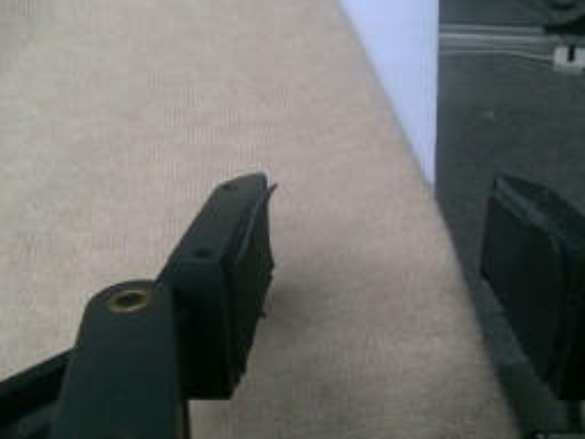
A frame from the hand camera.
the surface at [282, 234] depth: 0.133 metres.
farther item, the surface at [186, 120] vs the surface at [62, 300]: The surface at [186, 120].
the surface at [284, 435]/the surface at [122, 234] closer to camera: The surface at [284, 435].
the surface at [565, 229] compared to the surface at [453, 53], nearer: The surface at [565, 229].
